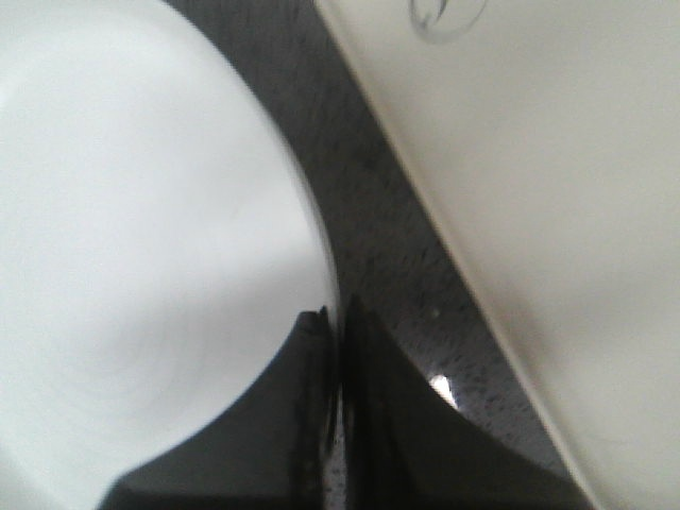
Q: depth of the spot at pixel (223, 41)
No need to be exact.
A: 9in.
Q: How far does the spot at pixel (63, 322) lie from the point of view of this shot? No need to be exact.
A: 7in.
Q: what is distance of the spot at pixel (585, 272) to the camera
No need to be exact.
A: 7in.
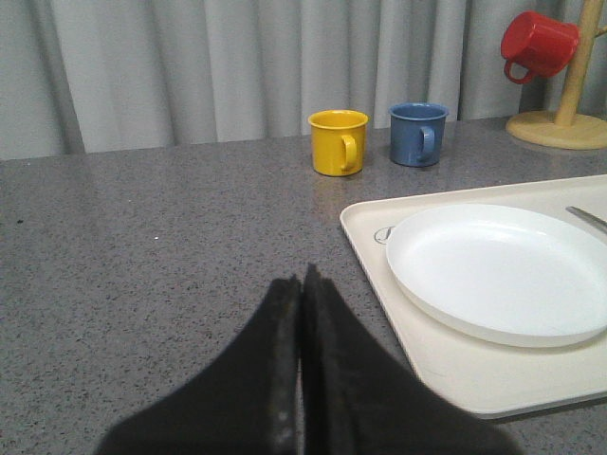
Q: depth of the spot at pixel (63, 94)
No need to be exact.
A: 27in.
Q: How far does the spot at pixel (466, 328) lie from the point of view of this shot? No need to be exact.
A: 13in.
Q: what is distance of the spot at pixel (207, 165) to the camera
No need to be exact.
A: 26in.
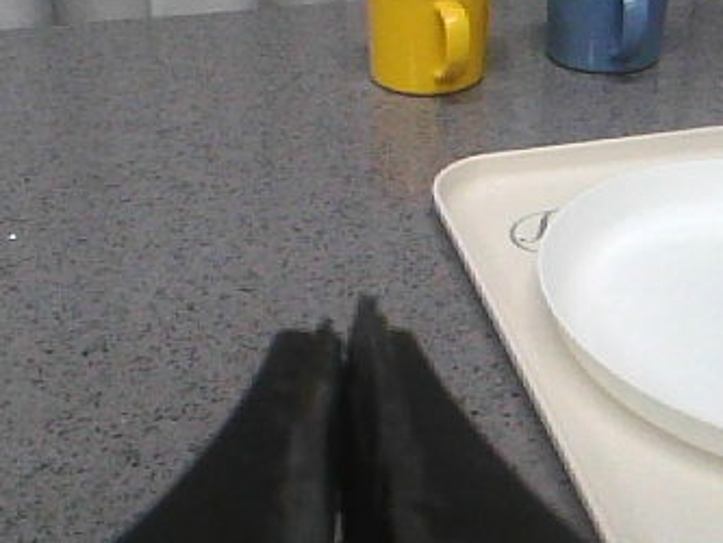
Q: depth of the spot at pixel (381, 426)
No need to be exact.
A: 4in.
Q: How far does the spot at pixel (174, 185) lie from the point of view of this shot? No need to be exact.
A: 20in.
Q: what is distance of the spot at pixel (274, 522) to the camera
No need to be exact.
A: 3in.
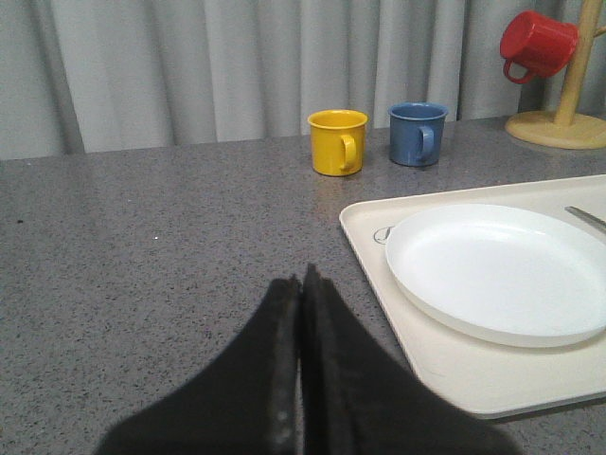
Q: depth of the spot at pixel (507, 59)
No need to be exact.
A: 26in.
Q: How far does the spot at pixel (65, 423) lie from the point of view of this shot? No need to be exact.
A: 11in.
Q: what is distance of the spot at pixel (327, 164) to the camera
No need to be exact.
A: 24in.
